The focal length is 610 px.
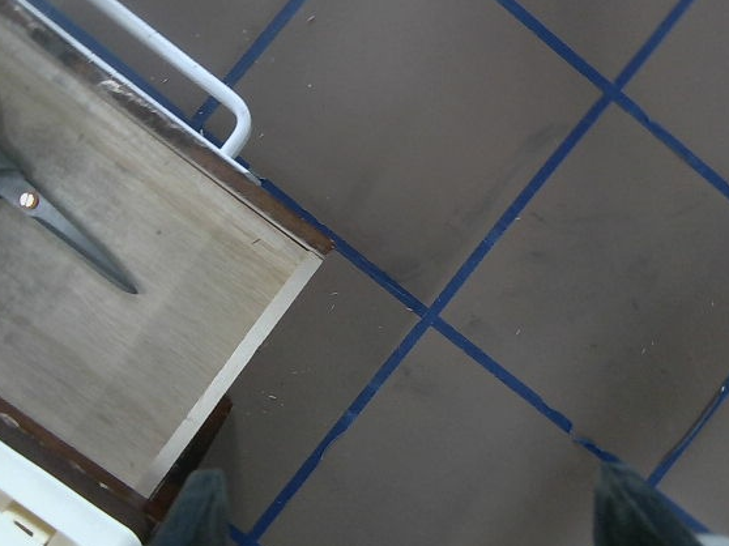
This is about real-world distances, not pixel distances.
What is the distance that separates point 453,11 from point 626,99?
0.160 metres

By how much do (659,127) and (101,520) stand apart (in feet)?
1.603

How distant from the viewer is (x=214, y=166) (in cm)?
30.0

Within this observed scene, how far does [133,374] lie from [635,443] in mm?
406

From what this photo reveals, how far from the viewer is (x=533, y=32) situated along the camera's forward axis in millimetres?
493

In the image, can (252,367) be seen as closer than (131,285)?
No

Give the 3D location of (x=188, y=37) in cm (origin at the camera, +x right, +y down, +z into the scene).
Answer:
(-13.9, -18.7, 47.6)

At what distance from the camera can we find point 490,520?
1.674 ft

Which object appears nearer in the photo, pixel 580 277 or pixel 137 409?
pixel 137 409

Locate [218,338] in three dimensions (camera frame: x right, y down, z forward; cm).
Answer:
(-8.7, 3.9, 36.2)

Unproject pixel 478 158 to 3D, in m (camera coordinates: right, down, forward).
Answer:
(0.093, -0.093, 0.495)

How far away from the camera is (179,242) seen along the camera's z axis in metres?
0.358

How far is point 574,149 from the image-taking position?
1.640ft

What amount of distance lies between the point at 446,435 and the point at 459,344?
0.251 ft

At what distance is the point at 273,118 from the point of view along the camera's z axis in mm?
484

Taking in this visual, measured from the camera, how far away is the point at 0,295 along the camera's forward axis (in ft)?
1.151

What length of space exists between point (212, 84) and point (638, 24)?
0.366m

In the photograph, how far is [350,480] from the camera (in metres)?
0.501

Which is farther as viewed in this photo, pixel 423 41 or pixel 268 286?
pixel 423 41

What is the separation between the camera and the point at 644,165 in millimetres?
504

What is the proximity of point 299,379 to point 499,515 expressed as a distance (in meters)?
0.203
